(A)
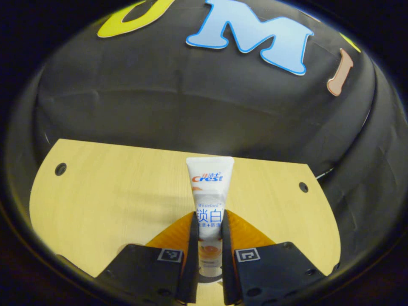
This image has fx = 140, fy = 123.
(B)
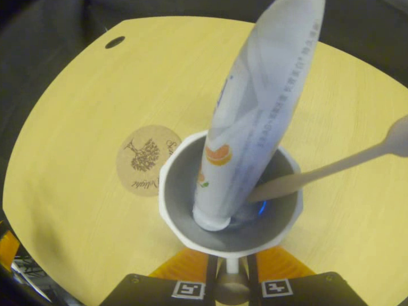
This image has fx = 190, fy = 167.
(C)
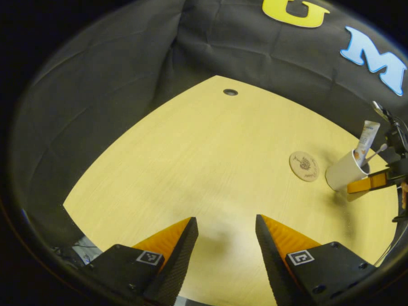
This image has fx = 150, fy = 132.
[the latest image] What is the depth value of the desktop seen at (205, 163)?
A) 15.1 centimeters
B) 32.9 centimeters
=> B
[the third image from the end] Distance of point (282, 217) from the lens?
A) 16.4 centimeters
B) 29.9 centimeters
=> B
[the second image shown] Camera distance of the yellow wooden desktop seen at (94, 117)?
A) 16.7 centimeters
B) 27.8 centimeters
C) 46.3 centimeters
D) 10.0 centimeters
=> B
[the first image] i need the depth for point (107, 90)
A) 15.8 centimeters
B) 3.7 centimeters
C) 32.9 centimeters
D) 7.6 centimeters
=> C
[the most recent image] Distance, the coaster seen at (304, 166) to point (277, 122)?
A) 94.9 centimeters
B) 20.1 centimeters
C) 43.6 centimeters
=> B
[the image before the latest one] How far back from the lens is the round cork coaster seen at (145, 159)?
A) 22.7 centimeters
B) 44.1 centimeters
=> A
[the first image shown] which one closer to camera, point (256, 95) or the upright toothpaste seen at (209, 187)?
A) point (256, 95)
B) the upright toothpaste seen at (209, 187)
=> B
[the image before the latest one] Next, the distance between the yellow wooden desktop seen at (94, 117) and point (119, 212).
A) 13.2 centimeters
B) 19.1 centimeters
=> B
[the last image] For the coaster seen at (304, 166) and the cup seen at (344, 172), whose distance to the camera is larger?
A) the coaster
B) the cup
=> A
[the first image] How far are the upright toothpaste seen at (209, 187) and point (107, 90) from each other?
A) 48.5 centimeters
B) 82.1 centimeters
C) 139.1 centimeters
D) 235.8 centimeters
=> A
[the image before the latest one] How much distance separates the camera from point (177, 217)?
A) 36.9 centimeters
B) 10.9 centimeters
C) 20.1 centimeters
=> B
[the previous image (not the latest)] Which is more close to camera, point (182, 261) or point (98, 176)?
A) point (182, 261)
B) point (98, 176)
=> A
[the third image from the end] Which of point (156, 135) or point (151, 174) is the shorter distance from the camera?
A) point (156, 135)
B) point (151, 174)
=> B
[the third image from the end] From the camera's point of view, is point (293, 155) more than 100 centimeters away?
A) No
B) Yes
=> A
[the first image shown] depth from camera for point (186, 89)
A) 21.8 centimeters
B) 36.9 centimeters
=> B
